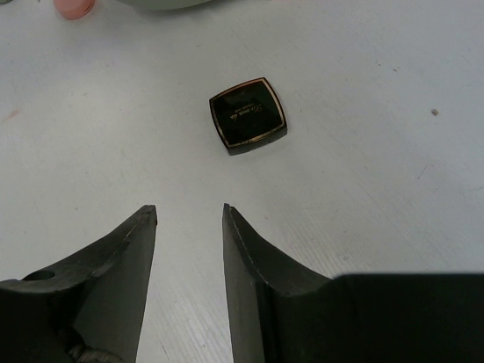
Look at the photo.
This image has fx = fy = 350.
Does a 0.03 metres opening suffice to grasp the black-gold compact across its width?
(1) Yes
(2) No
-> (2) No
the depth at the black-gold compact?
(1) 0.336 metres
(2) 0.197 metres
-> (1) 0.336 metres
